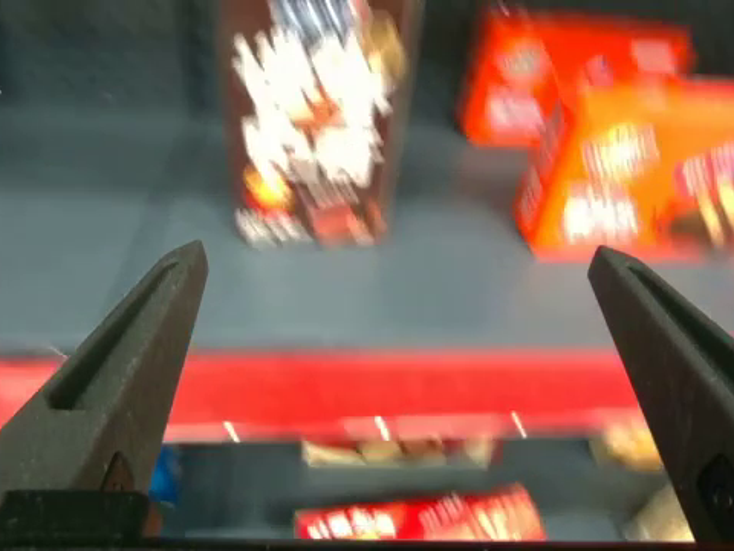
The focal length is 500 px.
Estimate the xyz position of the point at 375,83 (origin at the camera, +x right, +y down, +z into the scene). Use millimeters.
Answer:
(5, -109, 281)

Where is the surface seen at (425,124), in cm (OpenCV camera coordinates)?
(5.9, -15.1, 49.8)

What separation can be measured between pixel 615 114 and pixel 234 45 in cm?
21.3

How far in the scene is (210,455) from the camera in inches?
25.71

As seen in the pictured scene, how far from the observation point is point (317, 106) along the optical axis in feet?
0.92

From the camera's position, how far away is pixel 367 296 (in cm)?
28.4

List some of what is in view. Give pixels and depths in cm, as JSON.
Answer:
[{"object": "brown biscuit box", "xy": [315, 123], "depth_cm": 28.7}]

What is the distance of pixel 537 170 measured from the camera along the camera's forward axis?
0.33 metres

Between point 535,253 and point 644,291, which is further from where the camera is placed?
point 535,253

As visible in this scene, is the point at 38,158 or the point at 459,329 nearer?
the point at 459,329

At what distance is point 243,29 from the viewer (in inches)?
9.71

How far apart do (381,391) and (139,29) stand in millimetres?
380

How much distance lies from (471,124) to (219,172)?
0.775ft

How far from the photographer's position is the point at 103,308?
0.26m

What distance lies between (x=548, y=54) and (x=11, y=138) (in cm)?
45.2

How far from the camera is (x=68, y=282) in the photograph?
269 millimetres

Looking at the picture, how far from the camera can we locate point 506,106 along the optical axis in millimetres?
455

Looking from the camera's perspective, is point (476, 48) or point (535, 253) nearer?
point (535, 253)
